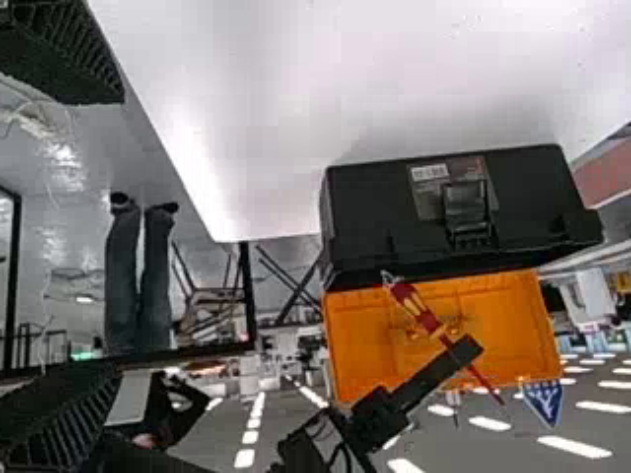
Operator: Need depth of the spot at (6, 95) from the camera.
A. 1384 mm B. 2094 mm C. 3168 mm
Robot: A. 1384 mm
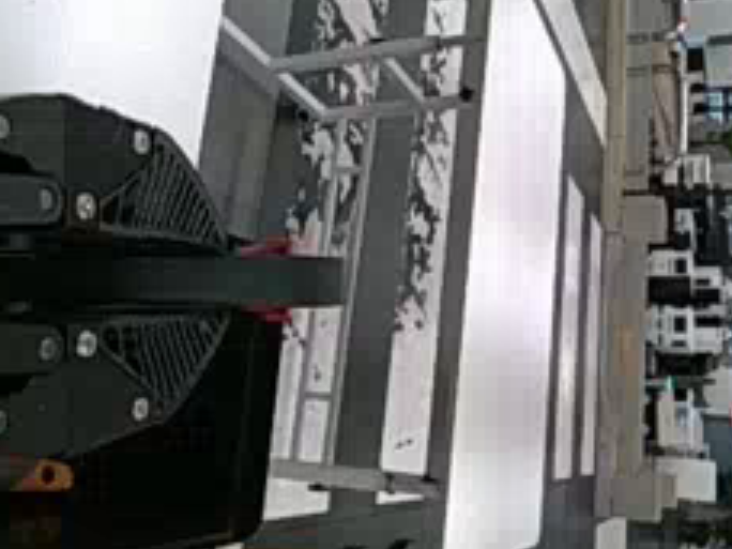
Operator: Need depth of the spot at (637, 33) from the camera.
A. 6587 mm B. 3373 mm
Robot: A. 6587 mm
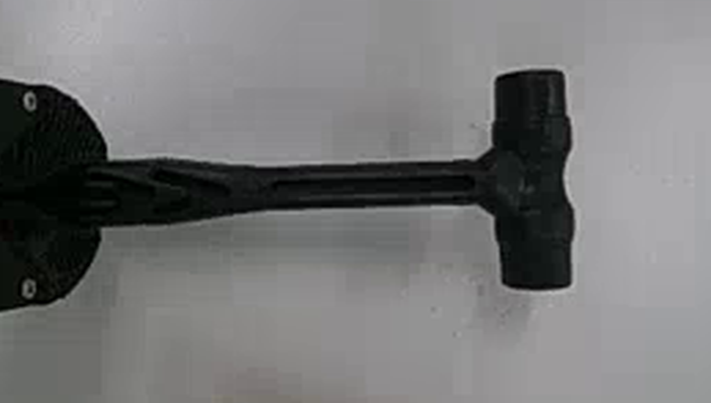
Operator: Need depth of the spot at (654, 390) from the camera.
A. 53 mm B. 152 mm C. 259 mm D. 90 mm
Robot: C. 259 mm
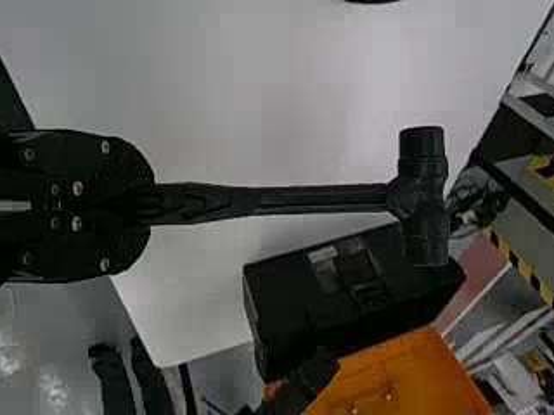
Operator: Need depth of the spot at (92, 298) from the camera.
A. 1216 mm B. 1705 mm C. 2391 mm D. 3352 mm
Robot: B. 1705 mm
